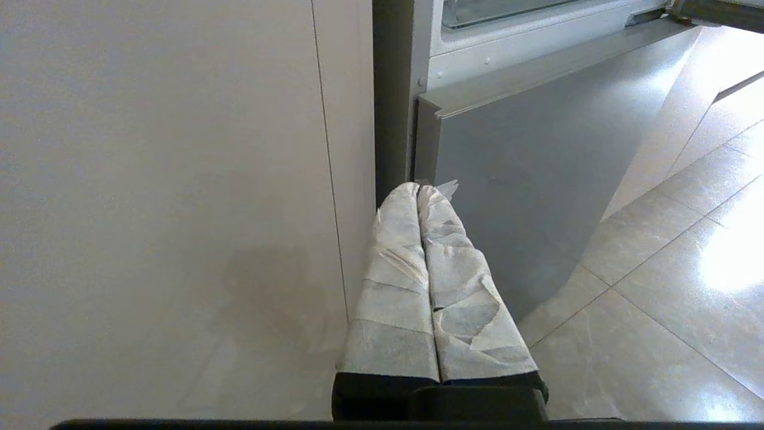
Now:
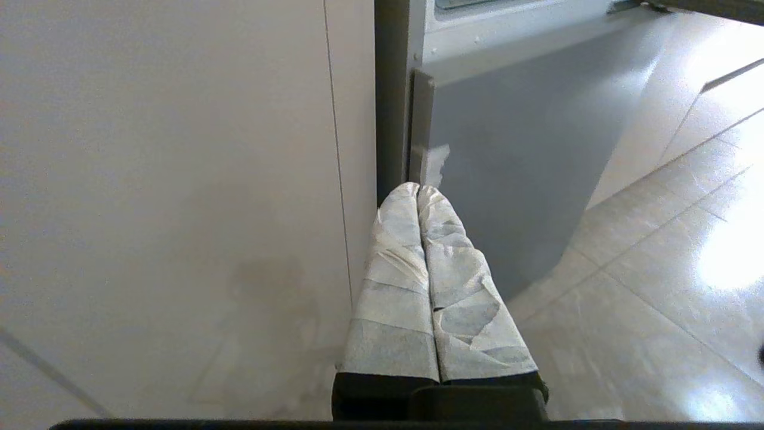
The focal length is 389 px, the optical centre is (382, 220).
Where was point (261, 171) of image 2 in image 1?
[244, 214]
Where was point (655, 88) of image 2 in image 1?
[669, 100]
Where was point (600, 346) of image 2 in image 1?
[612, 372]
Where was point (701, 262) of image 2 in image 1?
[714, 279]
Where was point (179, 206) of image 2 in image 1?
[149, 258]
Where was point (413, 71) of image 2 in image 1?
[417, 99]
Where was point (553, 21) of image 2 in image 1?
[568, 37]
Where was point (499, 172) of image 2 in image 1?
[510, 200]
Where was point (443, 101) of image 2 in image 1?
[451, 132]
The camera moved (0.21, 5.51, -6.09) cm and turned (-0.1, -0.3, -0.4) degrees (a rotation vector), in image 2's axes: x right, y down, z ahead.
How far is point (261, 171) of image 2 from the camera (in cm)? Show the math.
In image 1: (244, 214)
Lens distortion: small
With the camera's turn undone = (244, 214) rotated by (0.1, 0.3, 0.4) degrees = (246, 212)
Disparity in y = 212 − 171 = 41 px
Pixels from centre = 212 − 220 = -8 px
Depth = (focal length × move down − pixels from centre × move ahead) / disparity = (389 × 5.51 − (-8) × (-6.09)) / 41 = (2143.39 − 48.72) / 41 = 2094.67 / 41 = 51.1 cm
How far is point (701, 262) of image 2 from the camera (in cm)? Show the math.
In image 1: (714, 279)
Lens distortion: small
With the camera's turn undone = (714, 279) rotated by (0.1, 0.3, 0.4) degrees = (717, 281)
Disparity in y = 281 − 262 = 19 px
Pixels from centre = 281 − 220 = 61 px
Depth = (focal length × move down − pixels from centre × move ahead) / disparity = (389 × 5.51 − 61 × (-6.09)) / 19 = (2143.39 − (-371.49)) / 19 = 2514.88 / 19 = 132.4 cm
